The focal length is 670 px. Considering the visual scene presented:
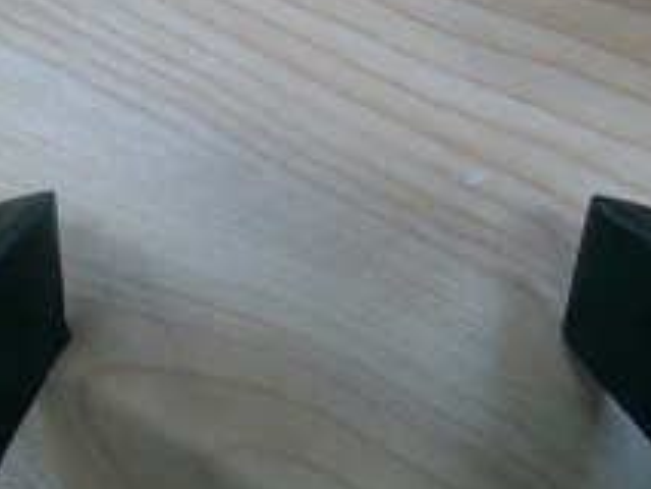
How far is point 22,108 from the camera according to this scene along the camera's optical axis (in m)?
0.118

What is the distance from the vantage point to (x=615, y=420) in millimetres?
106

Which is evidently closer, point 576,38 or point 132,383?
point 132,383

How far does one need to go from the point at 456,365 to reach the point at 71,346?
0.060 m

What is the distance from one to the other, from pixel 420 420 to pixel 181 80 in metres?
0.073

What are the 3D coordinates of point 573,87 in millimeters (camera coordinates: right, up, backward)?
(46, 30, -130)

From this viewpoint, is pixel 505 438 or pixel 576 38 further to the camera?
pixel 576 38

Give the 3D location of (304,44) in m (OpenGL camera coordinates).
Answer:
(-0.004, 0.039, -0.129)

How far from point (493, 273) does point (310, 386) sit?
0.036 metres

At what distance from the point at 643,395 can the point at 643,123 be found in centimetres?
6.4

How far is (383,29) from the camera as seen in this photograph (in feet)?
0.433

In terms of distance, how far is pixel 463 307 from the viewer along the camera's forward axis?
111 mm

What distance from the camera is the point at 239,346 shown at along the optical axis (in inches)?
4.13

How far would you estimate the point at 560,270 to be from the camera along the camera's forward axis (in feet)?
0.376

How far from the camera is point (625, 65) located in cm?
13.3

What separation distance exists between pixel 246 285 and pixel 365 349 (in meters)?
0.022

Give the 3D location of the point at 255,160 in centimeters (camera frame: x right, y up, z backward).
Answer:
(-1.3, 1.5, -11.8)

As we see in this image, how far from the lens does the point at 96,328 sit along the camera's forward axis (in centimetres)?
10.4

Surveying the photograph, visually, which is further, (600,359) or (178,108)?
(178,108)

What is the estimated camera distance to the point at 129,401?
10.0 centimetres

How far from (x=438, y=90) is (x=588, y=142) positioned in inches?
1.11
